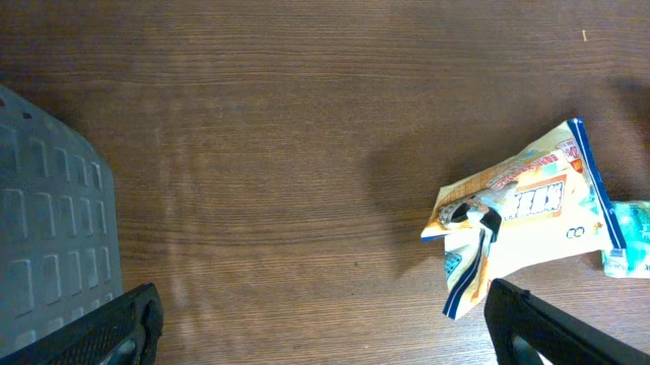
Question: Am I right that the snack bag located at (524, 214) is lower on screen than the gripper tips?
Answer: no

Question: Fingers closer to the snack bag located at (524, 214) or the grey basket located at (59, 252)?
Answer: the grey basket

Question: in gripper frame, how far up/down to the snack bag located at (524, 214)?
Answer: down 8.4 cm

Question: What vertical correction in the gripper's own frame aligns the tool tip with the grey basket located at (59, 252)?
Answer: down 6.3 cm

